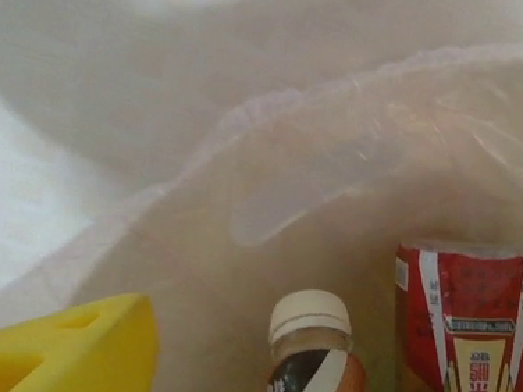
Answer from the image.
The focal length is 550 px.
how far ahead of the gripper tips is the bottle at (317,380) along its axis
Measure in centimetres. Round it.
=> 6
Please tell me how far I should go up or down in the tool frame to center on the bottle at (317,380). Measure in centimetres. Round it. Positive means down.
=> 9
